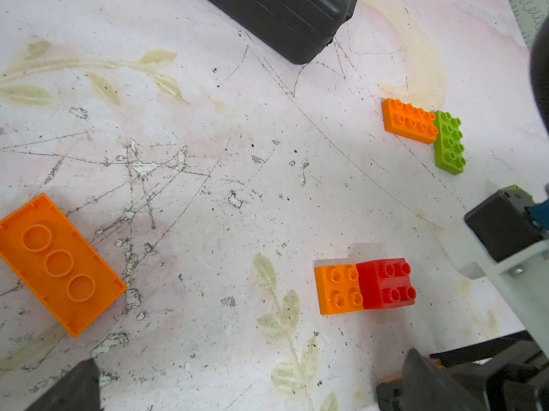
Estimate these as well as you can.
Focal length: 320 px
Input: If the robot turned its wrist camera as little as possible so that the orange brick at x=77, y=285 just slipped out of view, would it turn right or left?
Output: Right
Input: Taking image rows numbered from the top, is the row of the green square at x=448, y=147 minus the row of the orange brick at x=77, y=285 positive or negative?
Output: Negative
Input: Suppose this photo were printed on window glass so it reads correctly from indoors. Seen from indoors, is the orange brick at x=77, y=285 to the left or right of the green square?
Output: Left
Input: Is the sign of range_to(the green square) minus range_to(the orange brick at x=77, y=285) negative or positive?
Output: Positive
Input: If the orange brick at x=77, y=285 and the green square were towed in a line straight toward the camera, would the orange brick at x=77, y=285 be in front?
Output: Yes
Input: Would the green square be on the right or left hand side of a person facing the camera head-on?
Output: Left
